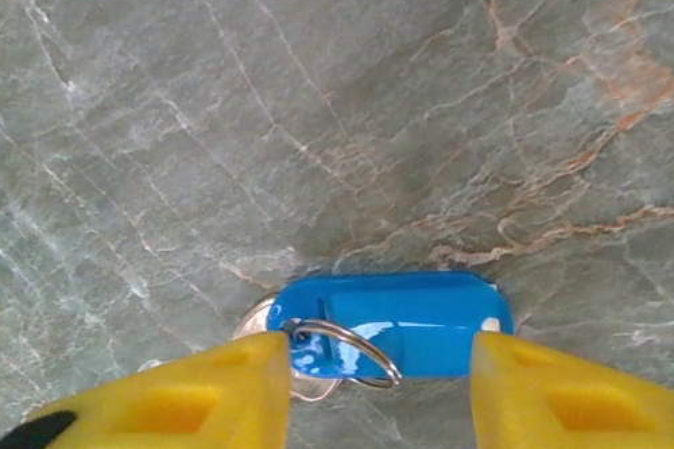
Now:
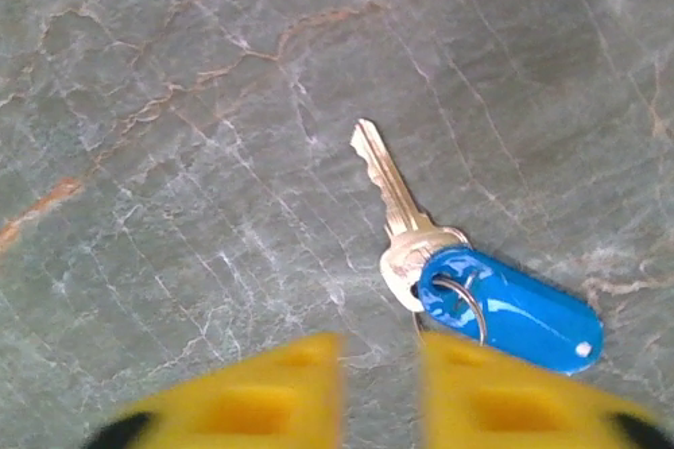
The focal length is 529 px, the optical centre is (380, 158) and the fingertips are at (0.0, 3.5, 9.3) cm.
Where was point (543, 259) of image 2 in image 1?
[378, 226]
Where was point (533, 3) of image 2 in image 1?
out of view
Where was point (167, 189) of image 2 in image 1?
out of view
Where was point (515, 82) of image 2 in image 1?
out of view
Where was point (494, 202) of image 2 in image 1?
[306, 155]
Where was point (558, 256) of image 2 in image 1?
[396, 221]
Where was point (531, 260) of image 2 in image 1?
[363, 228]
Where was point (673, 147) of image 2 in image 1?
[524, 63]
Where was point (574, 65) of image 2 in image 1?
out of view
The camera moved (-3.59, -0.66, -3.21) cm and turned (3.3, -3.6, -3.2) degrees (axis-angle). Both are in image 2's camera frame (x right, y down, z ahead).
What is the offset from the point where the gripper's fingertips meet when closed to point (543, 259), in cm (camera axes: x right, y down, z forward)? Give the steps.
Same point in image 1: (378, 226)
Lens distortion: small
With the camera's turn undone = (378, 226) rotated by (-3.3, 3.6, 3.2) degrees = (407, 258)
Disparity in x = 407 - 543 = -136 px
Pixels from centre = 407 - 380 = 27 px
Depth = (focal length * move right - pixels from centre * move ahead) / disparity = (529 * (-3.59) - 27 * (-3.21)) / (-136) = (-1899.11 - (-86.67)) / (-136) = -1812.44 / (-136) = 13.3 cm
Right of the camera = (x - centre x) * depth / focal length = (543 - 380) * 13.3 / 529 = 4.1 cm
Down from the camera = (y - centre y) * depth / focal length = (259 - 158) * 13.3 / 529 = 2.5 cm
From the fingertips = (right, down, depth) - fingertips = (4.1, 2.5, 13.3) - (0.0, 3.5, 9.3) = (4.1, -1.0, 4.0) cm
Would the fingertips close on that exact spot? no
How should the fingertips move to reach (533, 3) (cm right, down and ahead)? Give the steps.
Same point in image 1: out of view, so can't triangulate
Depth by eye ≈ 11.6 cm
Right of the camera = (x - centre x) * depth / focal length = (533 - 380) * 11.6 / 529 = 3.4 cm
Down from the camera = (y - centre y) * depth / focal length = (3 - 158) * 11.6 / 529 = -3.4 cm
From the fingertips = (right, down, depth) - fingertips = (3.4, -3.4, 11.6) - (0.0, 3.5, 9.3) = (3.4, -6.9, 2.3) cm
Would the fingertips close on that exact spot? no
